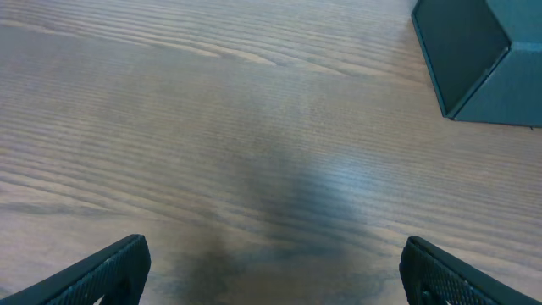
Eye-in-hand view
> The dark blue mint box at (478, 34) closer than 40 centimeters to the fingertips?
yes
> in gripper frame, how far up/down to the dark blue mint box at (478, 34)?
up: 6.1 centimeters
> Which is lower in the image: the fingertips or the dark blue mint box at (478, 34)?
the fingertips
